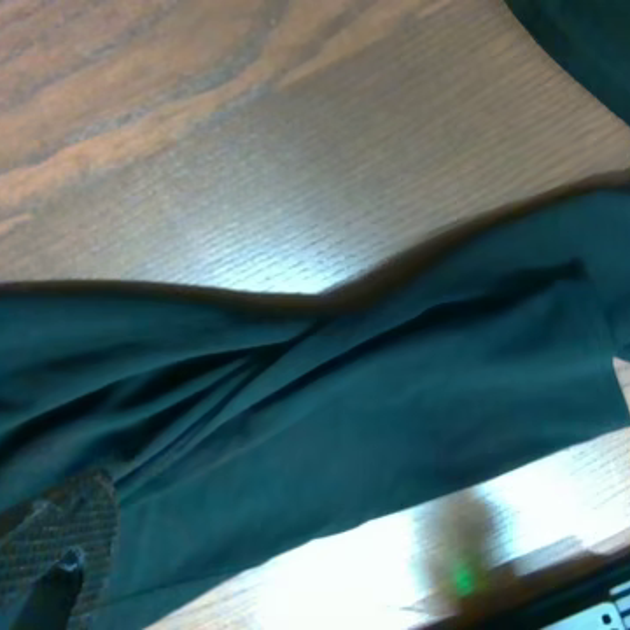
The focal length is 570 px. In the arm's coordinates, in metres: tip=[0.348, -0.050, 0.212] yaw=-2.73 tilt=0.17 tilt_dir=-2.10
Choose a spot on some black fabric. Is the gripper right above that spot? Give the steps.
Black fabric: pixel (273, 422)
Spot straight below the gripper: (340, 243)
Offset right in the image ≈ -0.041 m
Offset up in the image ≈ -0.098 m
Image right, in the arm's axes = (cos(yaw), sin(yaw)) = (cos(-2.73), sin(-2.73)) = (-0.916, -0.400)
Image up, in the arm's axes = (-sin(yaw), cos(yaw)) = (0.400, -0.916)
Move = offset right × image right + offset up × image up = -0.041 × (-0.916, -0.400) + (-0.098) × (0.400, -0.916) = (-0.002, 0.106) m
Goal = tip + move = (0.348, -0.050) + (-0.002, 0.106) = (0.346, 0.056) m
Distance to move = √((-0.002)² + 0.106²) = 0.106 m
Lined up (within 0.02 m)? 0.106 ≥ 0.02, so no
